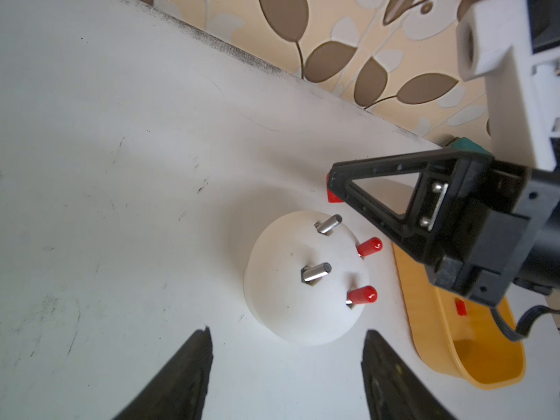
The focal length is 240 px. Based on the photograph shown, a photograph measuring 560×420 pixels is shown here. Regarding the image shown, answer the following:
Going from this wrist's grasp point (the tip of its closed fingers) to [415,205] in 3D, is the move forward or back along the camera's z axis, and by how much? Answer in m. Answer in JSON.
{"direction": "forward", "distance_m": 0.061}

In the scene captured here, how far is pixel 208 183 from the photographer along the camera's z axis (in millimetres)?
293

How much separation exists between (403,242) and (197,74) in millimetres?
352

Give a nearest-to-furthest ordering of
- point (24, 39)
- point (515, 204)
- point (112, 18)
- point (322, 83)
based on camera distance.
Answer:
point (515, 204), point (24, 39), point (112, 18), point (322, 83)

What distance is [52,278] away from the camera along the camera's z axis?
204 millimetres

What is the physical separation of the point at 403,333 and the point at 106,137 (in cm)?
44.2

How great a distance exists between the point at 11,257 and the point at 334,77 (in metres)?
0.518

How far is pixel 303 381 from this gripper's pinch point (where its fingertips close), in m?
0.201

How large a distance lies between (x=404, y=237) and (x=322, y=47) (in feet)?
1.308

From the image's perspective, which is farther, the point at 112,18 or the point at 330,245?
the point at 112,18

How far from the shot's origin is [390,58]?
43.7cm

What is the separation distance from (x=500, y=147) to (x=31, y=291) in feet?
1.178

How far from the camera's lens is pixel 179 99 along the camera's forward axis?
324 mm

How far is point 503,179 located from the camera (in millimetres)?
121

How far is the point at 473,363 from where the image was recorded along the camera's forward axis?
0.344 meters

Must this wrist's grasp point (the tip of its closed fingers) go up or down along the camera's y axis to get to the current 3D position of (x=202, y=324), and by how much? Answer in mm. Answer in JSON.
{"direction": "down", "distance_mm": 56}

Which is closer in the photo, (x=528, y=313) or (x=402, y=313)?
(x=528, y=313)

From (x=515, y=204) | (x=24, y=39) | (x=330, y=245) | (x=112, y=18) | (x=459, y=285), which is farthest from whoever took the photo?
(x=112, y=18)

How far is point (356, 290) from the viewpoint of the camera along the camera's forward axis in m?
0.177

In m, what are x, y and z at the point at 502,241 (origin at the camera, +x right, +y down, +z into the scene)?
(0.110, 0.015, 0.112)

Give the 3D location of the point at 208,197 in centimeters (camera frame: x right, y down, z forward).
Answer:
(-8.6, -1.4, 28.7)

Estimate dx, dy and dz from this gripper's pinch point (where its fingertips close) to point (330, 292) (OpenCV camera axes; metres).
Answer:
(0.035, 0.009, 0.081)

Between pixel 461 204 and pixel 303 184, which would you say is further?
pixel 303 184

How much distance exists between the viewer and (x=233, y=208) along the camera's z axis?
0.965 ft

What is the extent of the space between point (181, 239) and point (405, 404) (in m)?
0.241

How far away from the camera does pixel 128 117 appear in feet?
0.932

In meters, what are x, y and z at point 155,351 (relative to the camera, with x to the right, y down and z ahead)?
(-0.111, 0.118, 0.213)
